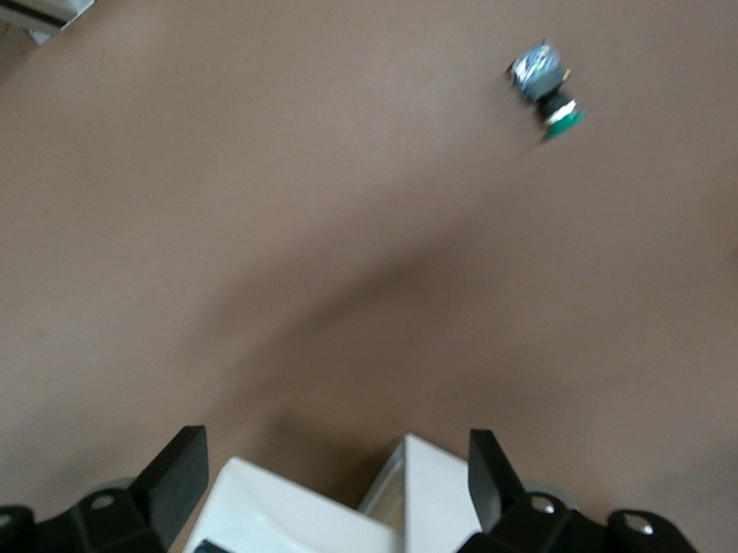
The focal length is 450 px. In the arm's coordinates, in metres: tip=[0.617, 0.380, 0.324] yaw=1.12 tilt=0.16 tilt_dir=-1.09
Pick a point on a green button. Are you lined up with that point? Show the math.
Green button: pixel (548, 91)
Spot straight below the gripper: (387, 260)
Gap right in the picture ≈ 0.149 m
Gap up in the picture ≈ 0.163 m
Picture right, in the arm's axes = (cos(yaw), sin(yaw)) = (cos(1.12), sin(1.12)) = (0.436, 0.900)
Picture up, in the arm's axes = (-sin(yaw), cos(yaw)) = (-0.900, 0.436)
Move = gap right × picture right + gap up × picture up = 0.149 × (0.436, 0.900) + 0.163 × (-0.900, 0.436) = (-0.082, 0.205) m
New position = tip + move = (0.617, 0.380) + (-0.082, 0.205) = (0.535, 0.585) m
Distance to move = √((-0.082)² + 0.205²) = 0.221 m
Lined up (within 0.02 m)? 0.221 ≥ 0.02, so no
